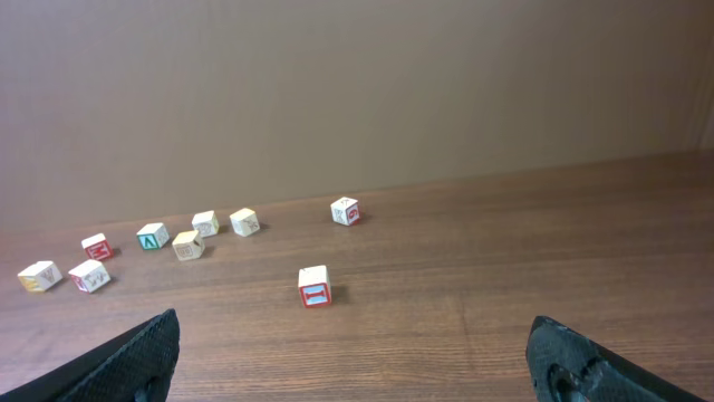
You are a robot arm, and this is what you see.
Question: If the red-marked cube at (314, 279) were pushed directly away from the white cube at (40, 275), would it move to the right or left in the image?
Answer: Right.

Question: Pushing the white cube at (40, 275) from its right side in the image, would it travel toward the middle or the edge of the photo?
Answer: The edge.

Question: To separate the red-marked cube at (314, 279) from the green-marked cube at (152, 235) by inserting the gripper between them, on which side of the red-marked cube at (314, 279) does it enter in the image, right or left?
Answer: Left.

